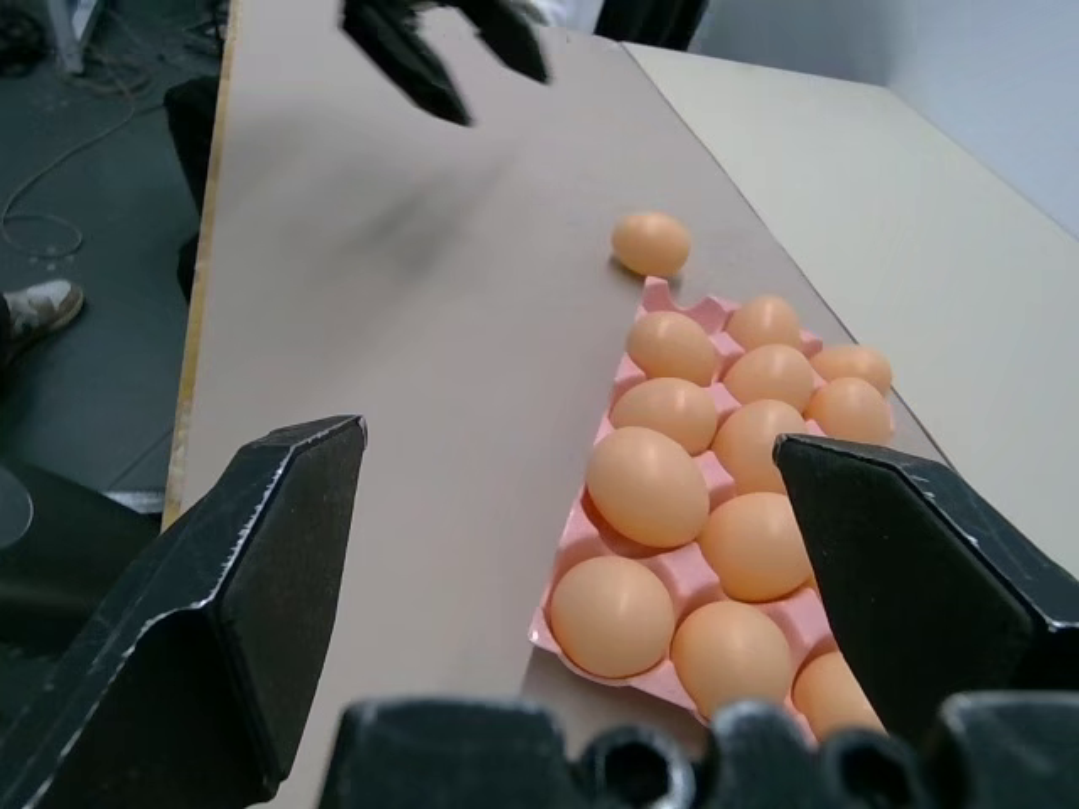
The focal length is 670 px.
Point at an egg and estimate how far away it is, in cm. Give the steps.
Location: (646, 484)
Endpoints: (601, 440), (695, 534)
Apparent span = sqrt((695 - 601)^2 + (534 - 440)^2) = 133 px
Physical span ≈ 4.9 cm
Distance from the camera = focal length * physical span / apparent span = 670 * 4.9 / 133 = 24.7 cm
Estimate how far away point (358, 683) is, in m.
0.214
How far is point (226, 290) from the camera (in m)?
0.326
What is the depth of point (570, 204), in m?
0.458
